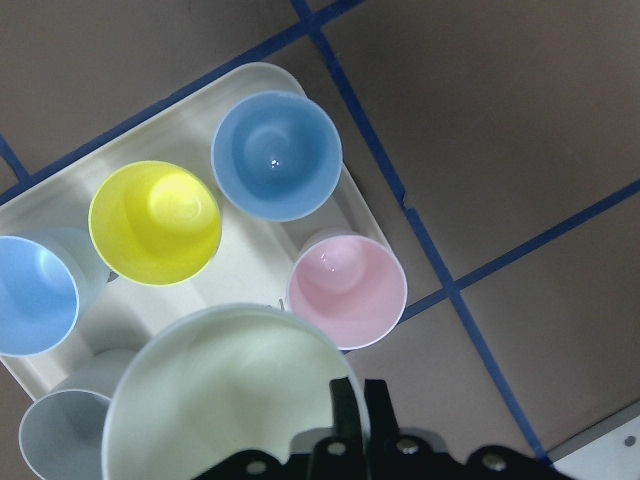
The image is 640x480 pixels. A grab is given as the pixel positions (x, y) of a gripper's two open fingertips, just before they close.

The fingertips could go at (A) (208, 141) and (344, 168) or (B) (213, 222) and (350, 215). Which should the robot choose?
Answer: A

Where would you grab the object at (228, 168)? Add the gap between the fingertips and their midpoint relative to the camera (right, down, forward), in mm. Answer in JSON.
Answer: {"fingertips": [[207, 151], [344, 167]], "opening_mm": 89, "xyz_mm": [-29, -53, 299]}

